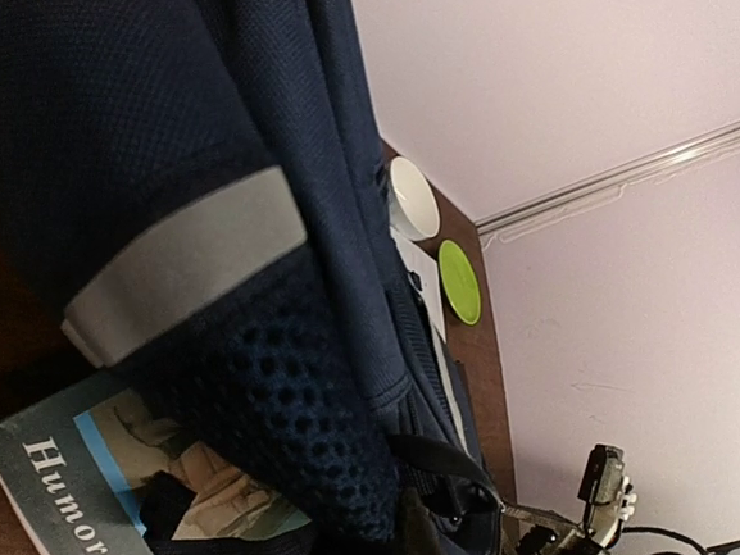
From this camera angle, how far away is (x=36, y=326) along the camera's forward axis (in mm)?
210

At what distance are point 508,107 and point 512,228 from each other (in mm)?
374

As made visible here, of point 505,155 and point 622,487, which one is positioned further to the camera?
point 505,155

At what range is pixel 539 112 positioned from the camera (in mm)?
694

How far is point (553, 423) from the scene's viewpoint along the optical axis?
795mm

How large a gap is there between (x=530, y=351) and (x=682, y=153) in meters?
0.571

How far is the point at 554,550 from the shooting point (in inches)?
10.93

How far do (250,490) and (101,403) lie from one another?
0.118 meters

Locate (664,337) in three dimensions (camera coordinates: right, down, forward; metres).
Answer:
(0.576, 0.115, 0.702)

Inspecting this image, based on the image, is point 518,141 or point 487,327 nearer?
point 518,141

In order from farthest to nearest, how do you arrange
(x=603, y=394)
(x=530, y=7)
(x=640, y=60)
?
(x=603, y=394), (x=640, y=60), (x=530, y=7)

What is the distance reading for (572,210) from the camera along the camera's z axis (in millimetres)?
914

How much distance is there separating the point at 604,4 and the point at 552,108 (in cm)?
22.5

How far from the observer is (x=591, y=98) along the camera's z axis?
0.658 m

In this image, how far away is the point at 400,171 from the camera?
22.17 inches

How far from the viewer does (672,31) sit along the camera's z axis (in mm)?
506

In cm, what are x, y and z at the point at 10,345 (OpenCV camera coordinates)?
(-21.4, 3.9, 19.3)
